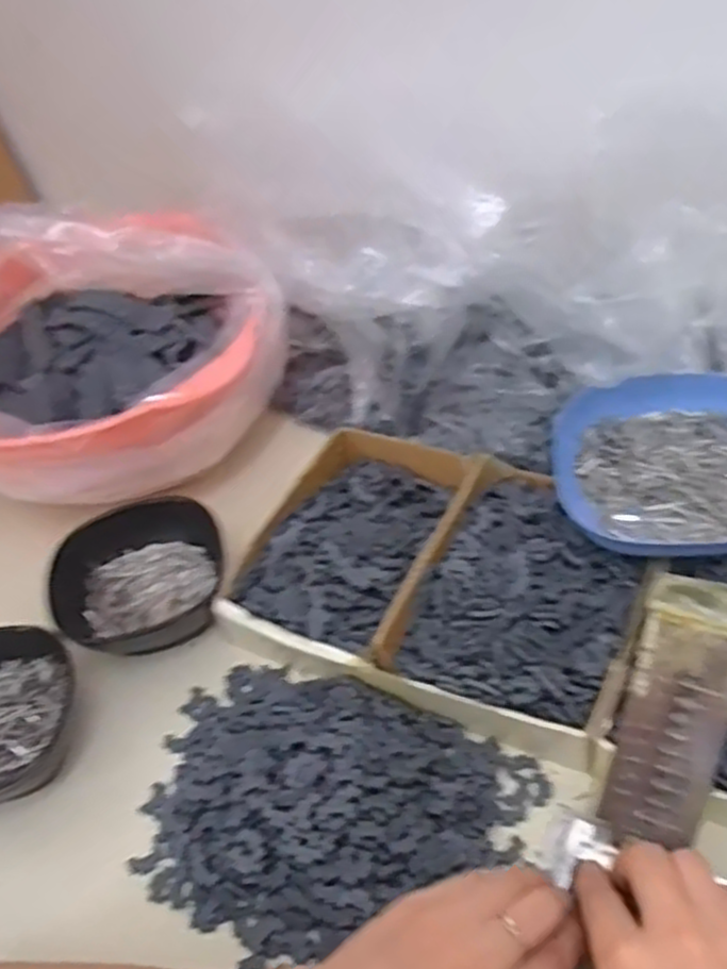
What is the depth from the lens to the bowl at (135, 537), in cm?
53.0
